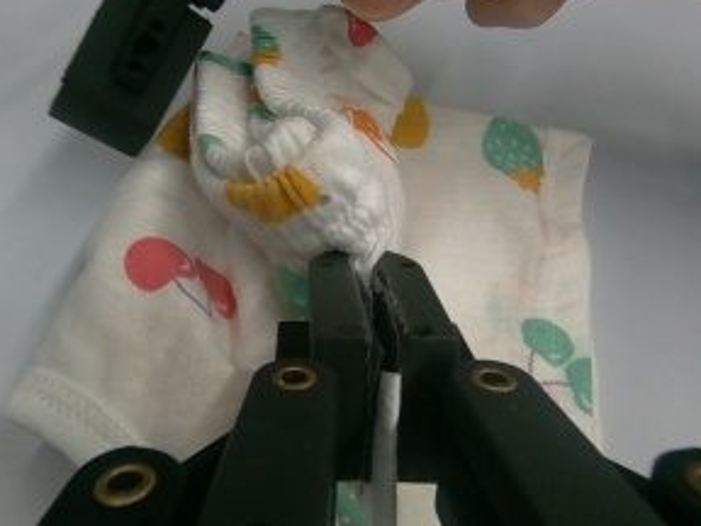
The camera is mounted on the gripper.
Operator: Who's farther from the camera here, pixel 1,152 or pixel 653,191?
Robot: pixel 653,191
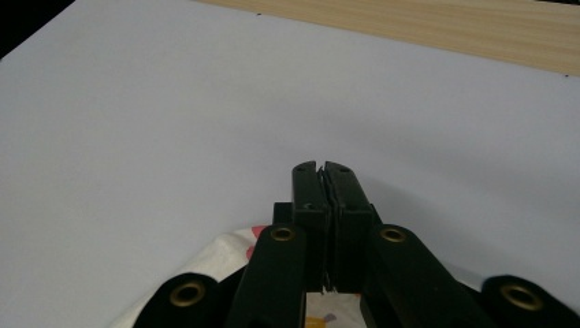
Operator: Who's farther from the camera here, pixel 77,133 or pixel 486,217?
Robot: pixel 77,133
